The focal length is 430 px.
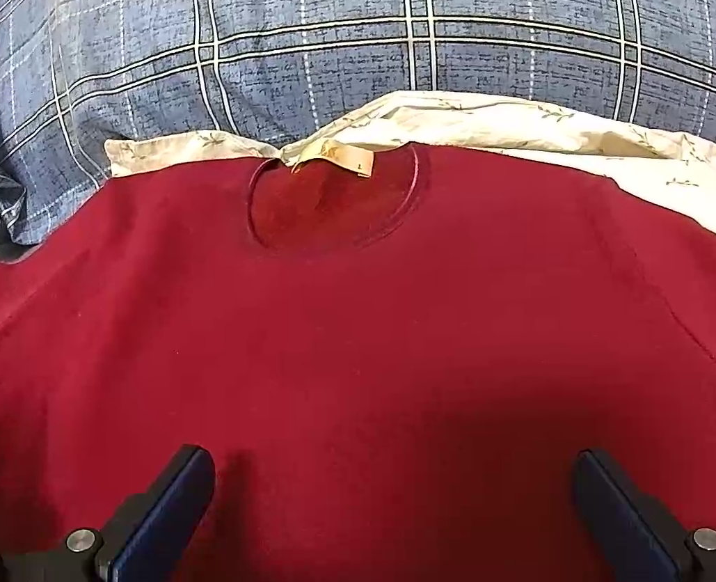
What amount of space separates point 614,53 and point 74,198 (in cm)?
48.1

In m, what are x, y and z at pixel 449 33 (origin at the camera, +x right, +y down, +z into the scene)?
(0.061, -0.181, 0.258)

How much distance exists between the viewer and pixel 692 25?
214mm

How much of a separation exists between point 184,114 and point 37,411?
0.24 m

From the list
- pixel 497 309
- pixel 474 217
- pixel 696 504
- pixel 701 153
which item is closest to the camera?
pixel 696 504

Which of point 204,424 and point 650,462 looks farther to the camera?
point 204,424

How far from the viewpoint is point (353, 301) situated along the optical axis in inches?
6.66

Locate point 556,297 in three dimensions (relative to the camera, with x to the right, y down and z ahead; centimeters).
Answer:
(7.6, 0.2, 15.4)

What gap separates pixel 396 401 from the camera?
13.3cm

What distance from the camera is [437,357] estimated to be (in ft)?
0.47

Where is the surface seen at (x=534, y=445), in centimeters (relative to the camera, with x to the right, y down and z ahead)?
(5.2, 4.5, 11.3)

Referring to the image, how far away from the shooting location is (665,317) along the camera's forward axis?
0.439ft

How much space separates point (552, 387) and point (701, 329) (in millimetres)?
69

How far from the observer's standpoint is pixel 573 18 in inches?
9.39

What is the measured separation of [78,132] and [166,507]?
1.151ft

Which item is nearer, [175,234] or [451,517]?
[451,517]

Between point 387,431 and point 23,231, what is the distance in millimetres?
437

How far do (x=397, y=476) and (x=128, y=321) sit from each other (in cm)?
13.6

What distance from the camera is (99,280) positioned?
19.8cm

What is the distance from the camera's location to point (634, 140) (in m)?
0.25

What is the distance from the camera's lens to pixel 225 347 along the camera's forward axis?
0.529 feet

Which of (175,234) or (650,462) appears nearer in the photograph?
(650,462)

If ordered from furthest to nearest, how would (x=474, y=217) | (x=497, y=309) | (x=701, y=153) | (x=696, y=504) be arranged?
1. (x=701, y=153)
2. (x=474, y=217)
3. (x=497, y=309)
4. (x=696, y=504)
